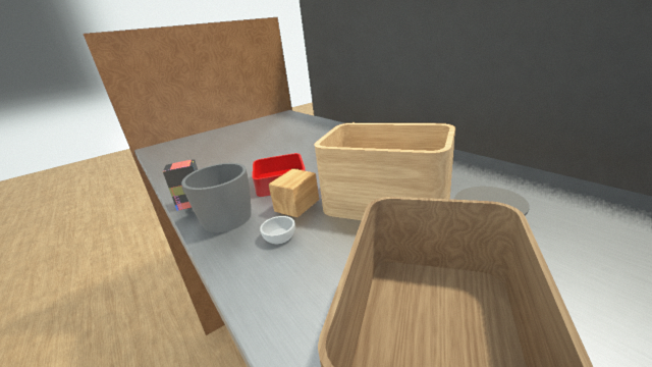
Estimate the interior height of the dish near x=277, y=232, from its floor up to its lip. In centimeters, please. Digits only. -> 1.7
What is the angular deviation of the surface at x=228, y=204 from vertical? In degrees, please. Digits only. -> 6
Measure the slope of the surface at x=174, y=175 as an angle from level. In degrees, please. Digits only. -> 90
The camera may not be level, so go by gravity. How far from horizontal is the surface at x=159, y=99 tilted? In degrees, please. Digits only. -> 90
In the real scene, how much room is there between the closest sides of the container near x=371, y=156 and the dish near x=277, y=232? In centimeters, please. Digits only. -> 6.1
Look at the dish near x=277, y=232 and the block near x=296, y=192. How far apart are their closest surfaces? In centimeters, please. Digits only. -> 2.8
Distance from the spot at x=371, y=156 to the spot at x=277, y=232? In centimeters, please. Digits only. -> 18.2
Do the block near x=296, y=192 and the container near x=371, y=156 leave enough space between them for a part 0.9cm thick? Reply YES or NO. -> YES
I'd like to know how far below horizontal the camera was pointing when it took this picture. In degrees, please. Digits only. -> 26
